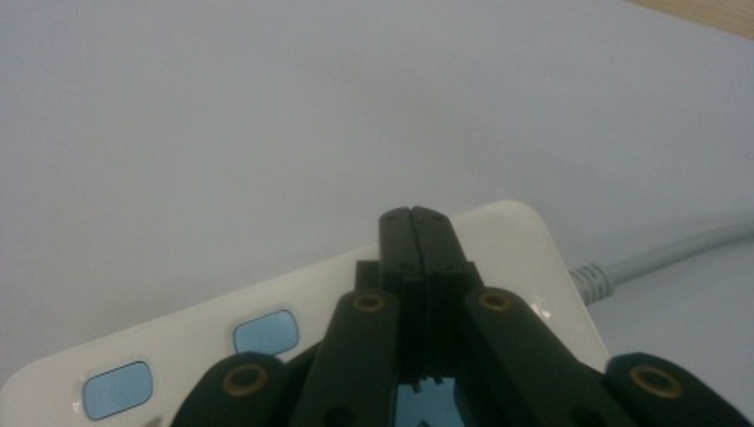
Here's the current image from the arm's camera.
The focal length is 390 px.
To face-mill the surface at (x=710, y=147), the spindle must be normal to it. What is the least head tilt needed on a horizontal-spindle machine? roughly 90 degrees
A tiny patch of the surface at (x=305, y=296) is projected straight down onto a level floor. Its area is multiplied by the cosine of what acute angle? roughly 2 degrees
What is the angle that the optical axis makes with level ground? roughly 73 degrees
